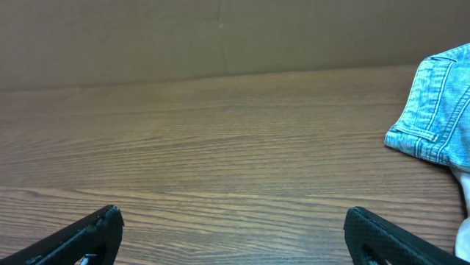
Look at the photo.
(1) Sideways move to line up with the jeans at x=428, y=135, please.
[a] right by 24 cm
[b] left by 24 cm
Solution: [a]
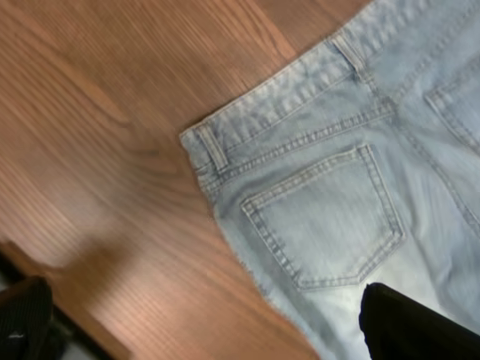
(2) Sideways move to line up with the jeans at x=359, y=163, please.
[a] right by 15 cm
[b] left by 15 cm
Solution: [a]
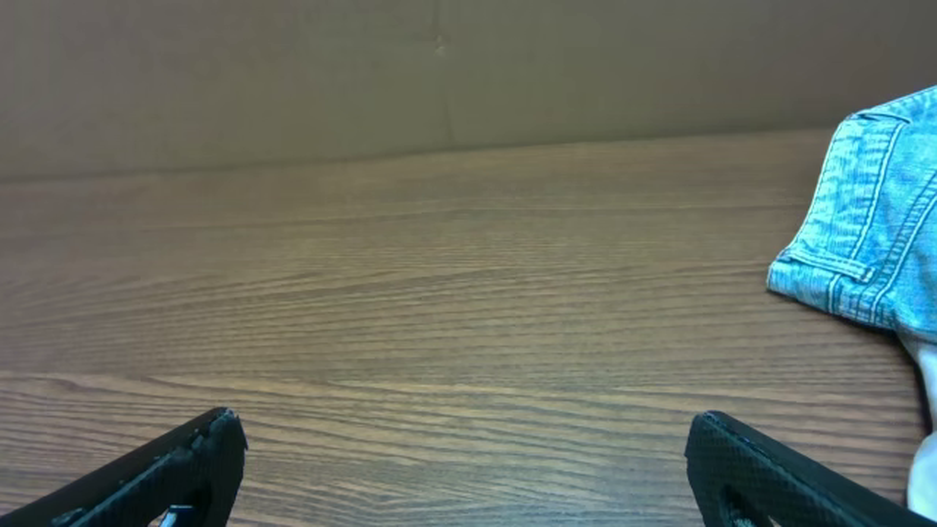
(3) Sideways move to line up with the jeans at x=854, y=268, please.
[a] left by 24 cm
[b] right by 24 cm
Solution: [b]
